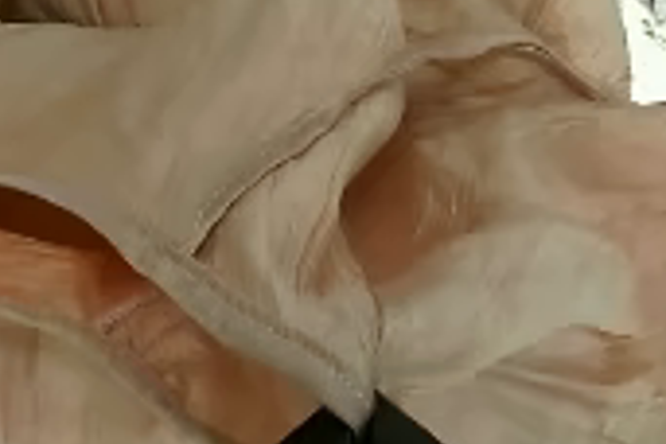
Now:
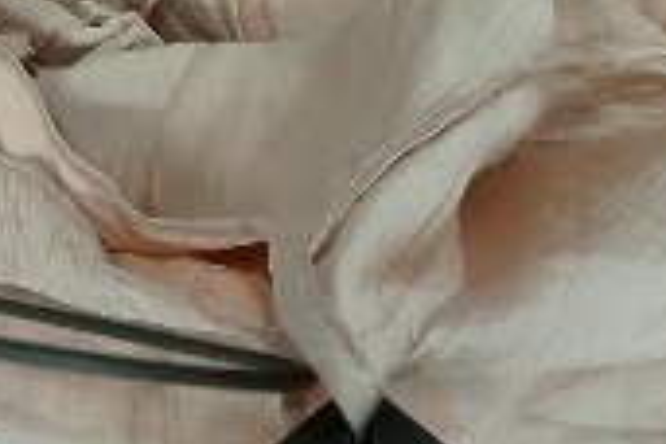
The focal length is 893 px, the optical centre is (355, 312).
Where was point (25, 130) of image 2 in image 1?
out of view
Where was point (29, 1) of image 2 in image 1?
out of view
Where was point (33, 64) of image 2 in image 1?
out of view
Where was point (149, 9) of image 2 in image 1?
out of view
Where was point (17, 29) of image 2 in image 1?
out of view
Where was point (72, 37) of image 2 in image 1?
out of view
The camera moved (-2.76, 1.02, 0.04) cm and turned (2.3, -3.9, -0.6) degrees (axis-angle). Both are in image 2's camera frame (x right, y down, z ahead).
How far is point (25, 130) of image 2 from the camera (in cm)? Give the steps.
In image 1: out of view, so can't triangulate
Estimated depth ≈ 34.6 cm
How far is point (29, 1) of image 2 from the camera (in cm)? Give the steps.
In image 1: out of view, so can't triangulate
Estimated depth ≈ 36.9 cm
